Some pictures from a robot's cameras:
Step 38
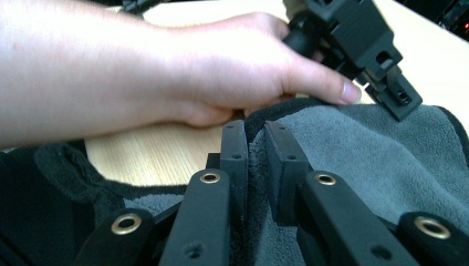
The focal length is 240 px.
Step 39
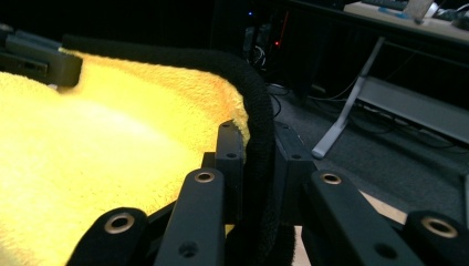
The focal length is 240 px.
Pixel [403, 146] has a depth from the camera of 149.0 centimetres.
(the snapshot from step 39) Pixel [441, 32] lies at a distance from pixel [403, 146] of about 94.3 centimetres.
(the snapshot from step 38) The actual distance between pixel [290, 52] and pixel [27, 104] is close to 15.8 centimetres.
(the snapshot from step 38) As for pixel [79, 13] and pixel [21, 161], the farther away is pixel [21, 161].
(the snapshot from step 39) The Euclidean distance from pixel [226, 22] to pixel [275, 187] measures 131.4 centimetres.
